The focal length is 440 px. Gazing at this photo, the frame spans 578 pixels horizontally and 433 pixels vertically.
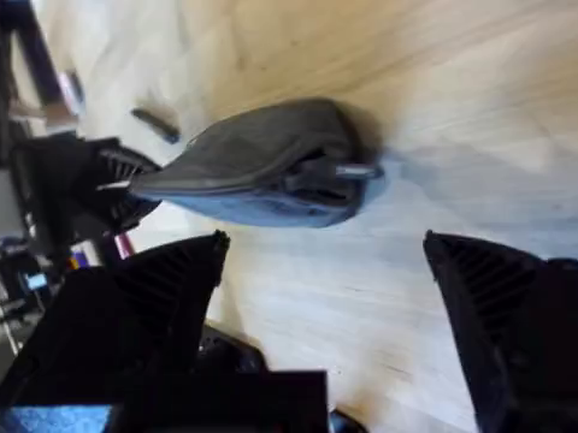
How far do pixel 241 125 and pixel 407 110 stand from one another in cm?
11.2

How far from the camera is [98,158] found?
1.283 feet

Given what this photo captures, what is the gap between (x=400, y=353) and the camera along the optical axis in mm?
308

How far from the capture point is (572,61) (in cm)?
16.2

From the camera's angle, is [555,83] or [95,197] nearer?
[555,83]

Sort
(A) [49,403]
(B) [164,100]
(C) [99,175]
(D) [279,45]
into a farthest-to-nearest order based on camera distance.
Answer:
(B) [164,100], (C) [99,175], (D) [279,45], (A) [49,403]

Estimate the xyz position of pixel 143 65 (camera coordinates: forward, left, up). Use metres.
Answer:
(0.544, 0.174, 0.183)

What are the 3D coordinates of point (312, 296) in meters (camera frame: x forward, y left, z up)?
(0.384, -0.021, -0.070)

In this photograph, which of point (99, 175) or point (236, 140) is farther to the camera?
point (99, 175)

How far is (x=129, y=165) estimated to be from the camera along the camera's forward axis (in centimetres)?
39.4

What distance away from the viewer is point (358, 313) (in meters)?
0.336

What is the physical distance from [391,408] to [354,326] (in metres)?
0.069

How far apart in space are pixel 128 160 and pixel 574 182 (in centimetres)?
34.0

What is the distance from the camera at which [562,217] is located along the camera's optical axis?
183mm

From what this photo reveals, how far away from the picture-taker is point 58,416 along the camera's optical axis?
109mm

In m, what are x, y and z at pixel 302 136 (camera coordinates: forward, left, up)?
(0.246, -0.008, 0.045)

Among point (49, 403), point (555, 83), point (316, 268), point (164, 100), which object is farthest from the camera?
point (164, 100)

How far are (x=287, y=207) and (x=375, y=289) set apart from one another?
0.319 ft

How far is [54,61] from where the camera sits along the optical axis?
97.2 centimetres

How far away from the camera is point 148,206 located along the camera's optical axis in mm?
412

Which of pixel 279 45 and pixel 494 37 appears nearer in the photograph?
pixel 494 37

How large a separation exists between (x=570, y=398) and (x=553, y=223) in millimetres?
114

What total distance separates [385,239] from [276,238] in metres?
0.142
